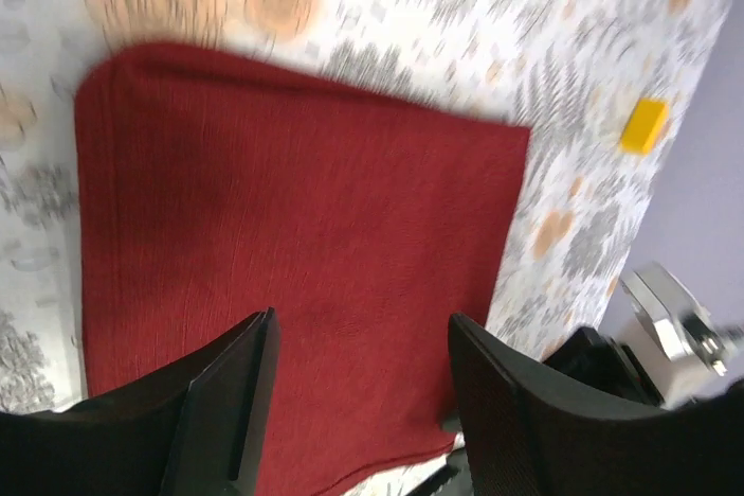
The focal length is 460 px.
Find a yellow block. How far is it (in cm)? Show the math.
Pixel: (652, 110)
Edges: (632, 152), (656, 101)
Size in the image = sqrt((656 - 632)^2 + (152 - 101)^2) = 56 px
Real size: about 5.4 cm
Distance = focal length * real size / size in the image = 460 * 5.4 / 56 = 44.4 cm
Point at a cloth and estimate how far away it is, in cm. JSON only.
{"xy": [290, 193], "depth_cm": 18.0}
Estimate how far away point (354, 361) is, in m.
0.259
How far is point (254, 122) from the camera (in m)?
0.158
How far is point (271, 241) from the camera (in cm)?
18.3
